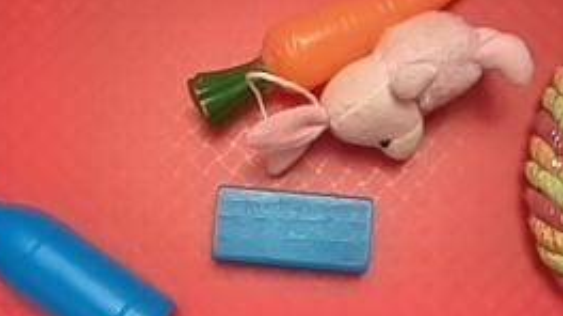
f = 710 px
Tell me how far into the scene the orange carrot near x=355, y=35 sits, measured from the camera.
A: 30 cm
B: 16 cm
Answer:
A
Tell me how far into the scene the blue bottle near x=58, y=276 sits, measured from the camera.
A: 30 cm
B: 6 cm
C: 14 cm
Answer:
A
Tell me how far into the scene the small blue block near x=295, y=227 sits, measured from the camera.
A: 15 cm
B: 31 cm
C: 21 cm
Answer:
B
Tell me how far into the scene the pink plush bunny near x=397, y=86 sits, measured from the camera.
A: 7 cm
B: 29 cm
C: 14 cm
D: 3 cm
Answer:
B
Quick check: width of the small blue block near x=295, y=227?
A: 3 cm
B: 2 cm
Answer:
A
The small blue block near x=295, y=227 — real length?
A: 4 cm
B: 7 cm
C: 2 cm
D: 13 cm
Answer:
B
